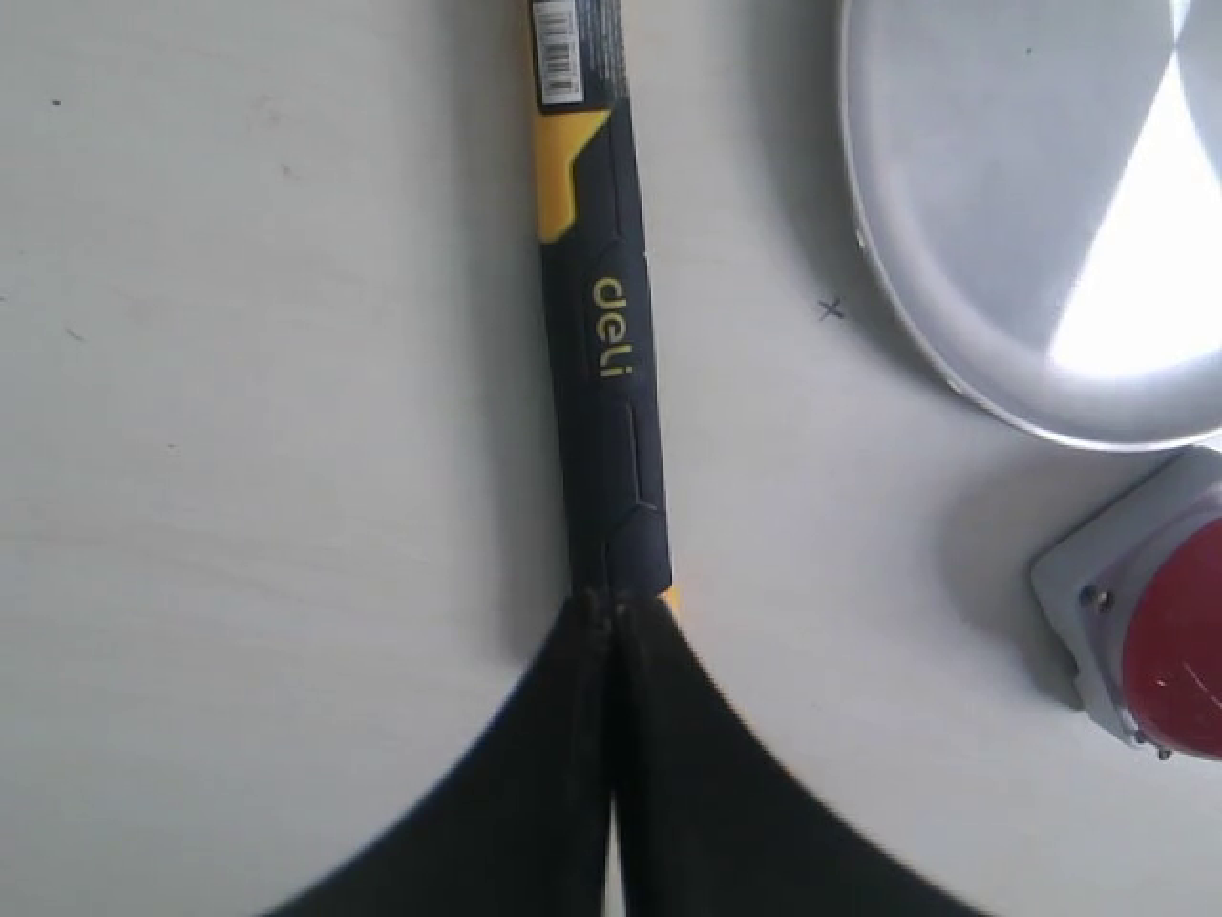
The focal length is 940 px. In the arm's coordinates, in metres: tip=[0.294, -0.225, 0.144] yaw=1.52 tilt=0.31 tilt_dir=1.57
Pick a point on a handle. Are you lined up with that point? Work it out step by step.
Handle: pixel (602, 344)
Going straight down, the gripper lands at: (444, 347)
Gap right in the picture ≈ 0.039 m
Gap up in the picture ≈ 0.004 m
Picture right, in the arm's axes = (cos(yaw), sin(yaw)) = (cos(1.52), sin(1.52)) = (0.051, 0.999)
Picture up, in the arm's axes = (-sin(yaw), cos(yaw)) = (-0.999, 0.051)
Move = gap right × picture right + gap up × picture up = 0.039 × (0.051, 0.999) + 0.004 × (-0.999, 0.051) = (-0.002, 0.039) m
Goal = tip + move = (0.294, -0.225) + (-0.002, 0.039) = (0.292, -0.186) m
Distance to move = √((-0.002)² + 0.039²) = 0.039 m
Lined up (within 0.02 m)? 0.039 ≥ 0.02, so no
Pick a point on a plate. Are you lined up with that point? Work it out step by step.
Plate: pixel (1032, 209)
Going straight down, the gripper lands at: (444, 347)
Gap right in the picture ≈ 0.189 m
Gap up in the picture ≈ 0.032 m
Picture right, in the arm's axes = (cos(yaw), sin(yaw)) = (cos(1.52), sin(1.52)) = (0.051, 0.999)
Picture up, in the arm's axes = (-sin(yaw), cos(yaw)) = (-0.999, 0.051)
Move = gap right × picture right + gap up × picture up = 0.189 × (0.051, 0.999) + 0.032 × (-0.999, 0.051) = (-0.022, 0.190) m
Goal = tip + move = (0.294, -0.225) + (-0.022, 0.190) = (0.272, -0.035) m
Distance to move = √((-0.022)² + 0.190²) = 0.191 m
Lined up (within 0.02 m)? 0.191 ≥ 0.02, so no
